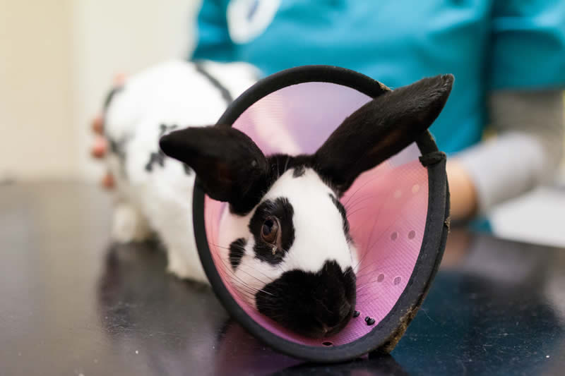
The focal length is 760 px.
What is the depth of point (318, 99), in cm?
58.2
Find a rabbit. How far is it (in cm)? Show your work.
Location: (259, 190)
Edges: (115, 156), (344, 209)
Apparent size = sqrt((344 - 115)**2 + (209 - 156)**2) = 235 px
Actual size ~ 17.0 cm
Distance from the camera = focal length * actual size / apparent size = 760 * 17.0 / 235 = 55.0 cm
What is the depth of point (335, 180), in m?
0.593
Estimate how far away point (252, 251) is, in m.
0.552
